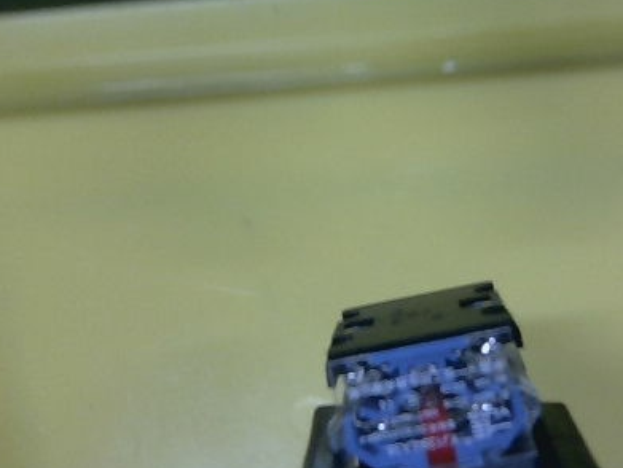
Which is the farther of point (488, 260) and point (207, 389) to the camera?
point (207, 389)

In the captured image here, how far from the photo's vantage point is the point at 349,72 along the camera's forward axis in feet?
0.656

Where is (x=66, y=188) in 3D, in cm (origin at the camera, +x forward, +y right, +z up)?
(22.9, -7.3, 1.4)

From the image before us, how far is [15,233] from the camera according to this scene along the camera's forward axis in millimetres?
236

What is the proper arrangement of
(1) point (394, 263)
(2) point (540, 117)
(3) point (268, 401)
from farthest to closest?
(3) point (268, 401)
(1) point (394, 263)
(2) point (540, 117)

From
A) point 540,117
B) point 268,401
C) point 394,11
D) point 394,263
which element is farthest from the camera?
point 268,401

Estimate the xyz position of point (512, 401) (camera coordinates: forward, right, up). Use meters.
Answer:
(0.138, 0.038, -0.032)

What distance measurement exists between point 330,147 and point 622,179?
0.272ft

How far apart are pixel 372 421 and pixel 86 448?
144mm

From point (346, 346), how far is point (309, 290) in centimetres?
7.2

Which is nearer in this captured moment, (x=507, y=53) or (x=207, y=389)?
(x=507, y=53)

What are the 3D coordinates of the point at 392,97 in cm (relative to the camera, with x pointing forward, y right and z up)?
(20.3, 2.3, 3.8)

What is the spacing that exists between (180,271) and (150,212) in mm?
20

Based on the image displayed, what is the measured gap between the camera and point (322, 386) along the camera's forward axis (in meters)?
0.233

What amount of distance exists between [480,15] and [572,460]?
10.0cm

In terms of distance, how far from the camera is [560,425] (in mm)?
143

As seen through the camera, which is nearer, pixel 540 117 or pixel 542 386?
pixel 540 117

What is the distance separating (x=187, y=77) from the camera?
8.03 inches

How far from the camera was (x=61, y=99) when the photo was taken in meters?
0.216

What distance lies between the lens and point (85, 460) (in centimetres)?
25.6

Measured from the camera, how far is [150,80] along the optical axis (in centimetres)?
20.7

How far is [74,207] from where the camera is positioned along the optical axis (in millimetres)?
230

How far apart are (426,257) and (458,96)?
0.048 meters
